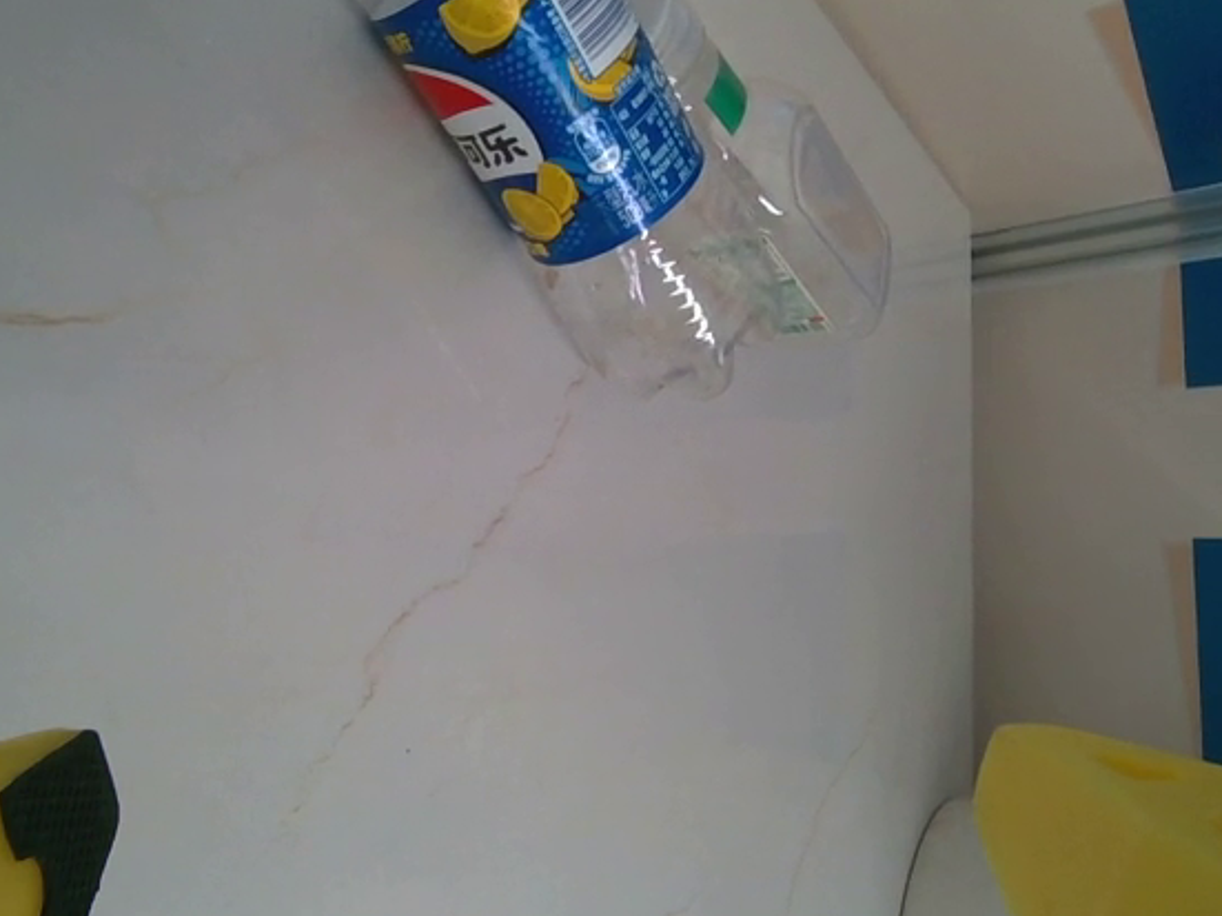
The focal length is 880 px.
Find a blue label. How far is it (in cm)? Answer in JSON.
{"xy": [528, 54], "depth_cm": 20.3}
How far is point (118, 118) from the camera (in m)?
0.179
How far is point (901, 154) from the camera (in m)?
0.559
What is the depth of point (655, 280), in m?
0.246
